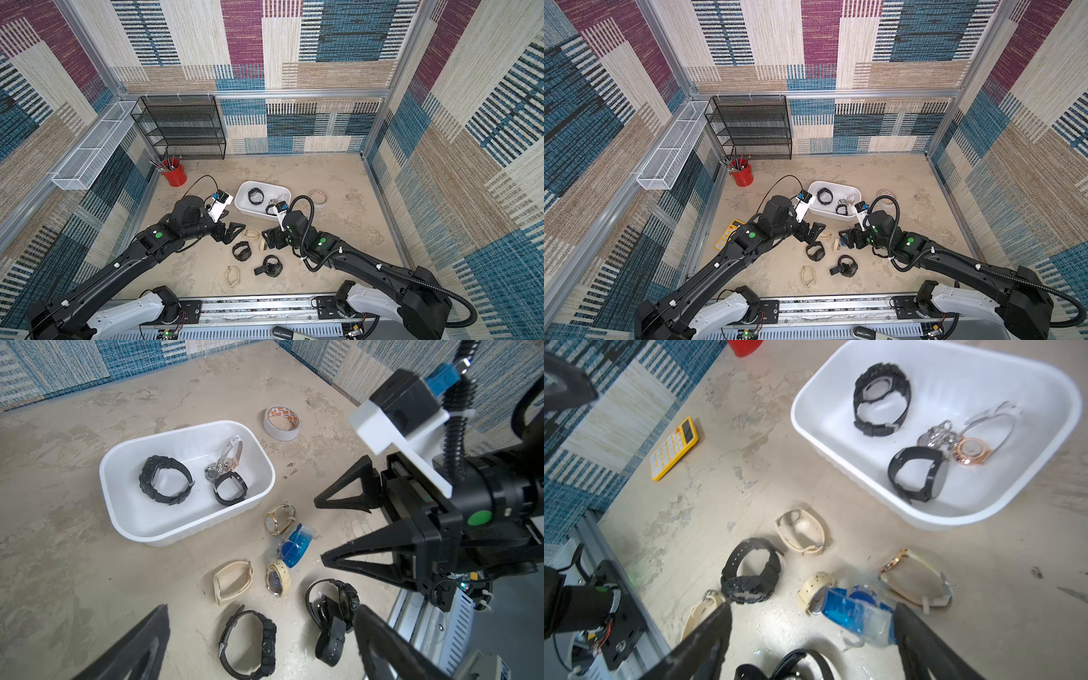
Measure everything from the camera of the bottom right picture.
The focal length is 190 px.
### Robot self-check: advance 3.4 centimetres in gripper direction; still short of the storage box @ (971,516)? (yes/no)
Yes.

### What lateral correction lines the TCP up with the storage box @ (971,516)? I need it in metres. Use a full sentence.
The TCP must translate sideways to align with the storage box @ (971,516), by 0.117 metres right.

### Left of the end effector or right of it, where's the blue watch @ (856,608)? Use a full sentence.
The lateral correction needed for the blue watch @ (856,608) is to the right.

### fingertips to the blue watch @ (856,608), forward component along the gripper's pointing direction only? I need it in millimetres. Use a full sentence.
In the pointing direction, the distance still to close between the jaws and the blue watch @ (856,608) is 33 millimetres.

